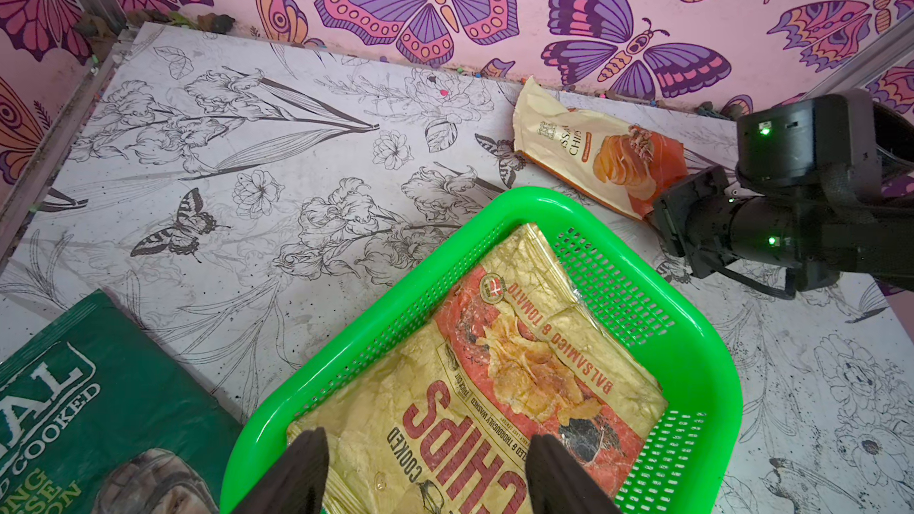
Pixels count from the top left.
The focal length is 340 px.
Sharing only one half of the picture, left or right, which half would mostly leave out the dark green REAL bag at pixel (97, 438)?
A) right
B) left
A)
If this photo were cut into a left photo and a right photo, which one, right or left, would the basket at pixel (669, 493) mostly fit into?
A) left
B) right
B)
